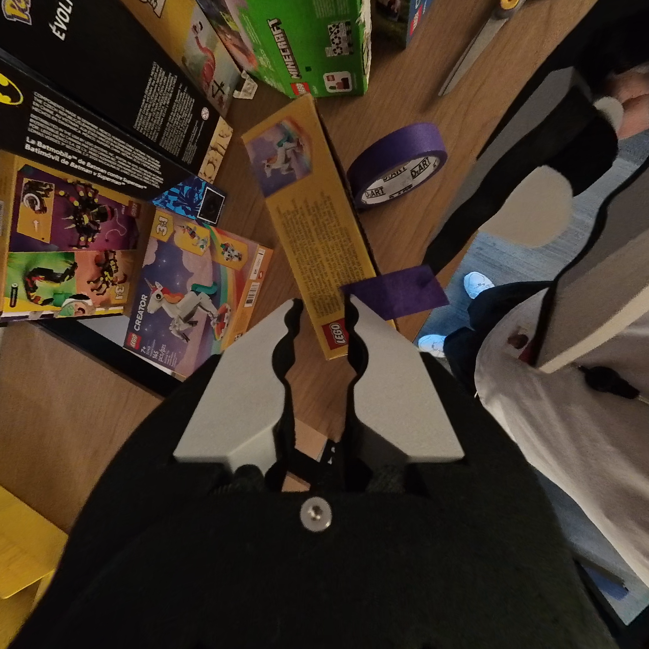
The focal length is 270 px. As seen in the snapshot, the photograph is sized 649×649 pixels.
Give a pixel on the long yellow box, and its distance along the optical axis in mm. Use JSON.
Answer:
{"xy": [309, 228], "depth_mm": 155}

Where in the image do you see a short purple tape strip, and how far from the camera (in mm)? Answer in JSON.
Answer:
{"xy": [393, 295], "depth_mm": 148}

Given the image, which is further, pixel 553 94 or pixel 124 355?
pixel 124 355

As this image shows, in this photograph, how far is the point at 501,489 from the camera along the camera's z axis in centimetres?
5.7

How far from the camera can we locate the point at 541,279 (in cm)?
130.7

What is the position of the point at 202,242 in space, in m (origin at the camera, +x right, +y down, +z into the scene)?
(-0.146, -0.098, 0.325)

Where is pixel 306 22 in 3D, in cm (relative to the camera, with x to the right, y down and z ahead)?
(-1.5, -25.9, 23.3)

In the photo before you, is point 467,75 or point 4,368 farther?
point 4,368

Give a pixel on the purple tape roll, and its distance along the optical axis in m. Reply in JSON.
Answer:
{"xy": [397, 165], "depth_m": 0.233}

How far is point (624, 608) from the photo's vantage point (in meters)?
1.417

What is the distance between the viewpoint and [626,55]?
0.320ft

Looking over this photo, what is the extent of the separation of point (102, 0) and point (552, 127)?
290mm

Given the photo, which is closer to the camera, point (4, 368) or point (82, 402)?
point (82, 402)

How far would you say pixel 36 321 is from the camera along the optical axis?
46.4cm

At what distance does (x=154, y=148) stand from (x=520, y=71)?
0.381m

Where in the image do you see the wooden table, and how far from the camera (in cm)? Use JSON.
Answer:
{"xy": [404, 88], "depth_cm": 30.7}

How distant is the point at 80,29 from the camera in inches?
7.15

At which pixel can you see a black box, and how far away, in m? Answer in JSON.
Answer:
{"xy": [88, 88], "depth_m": 0.198}

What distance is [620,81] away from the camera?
10.8 centimetres

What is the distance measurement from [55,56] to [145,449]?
0.875 feet

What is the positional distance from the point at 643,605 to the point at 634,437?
2.119 metres

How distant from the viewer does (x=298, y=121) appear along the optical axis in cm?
14.9

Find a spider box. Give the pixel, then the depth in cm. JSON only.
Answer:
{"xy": [63, 239], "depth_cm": 30.2}
